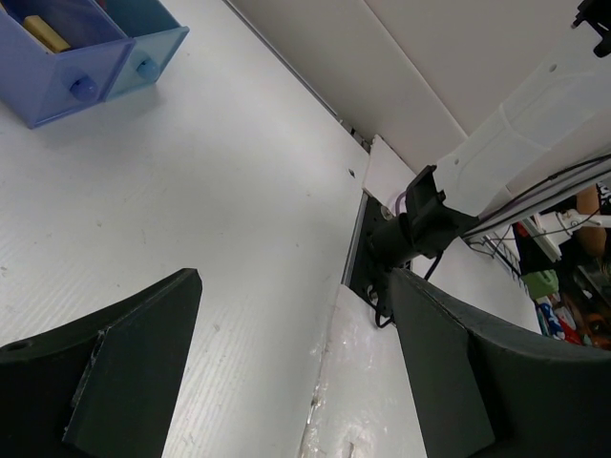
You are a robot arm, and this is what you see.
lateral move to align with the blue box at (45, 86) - 175 millimetres to the left
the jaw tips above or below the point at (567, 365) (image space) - above
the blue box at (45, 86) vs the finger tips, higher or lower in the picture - higher
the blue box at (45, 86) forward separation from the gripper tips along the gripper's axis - 159 millimetres
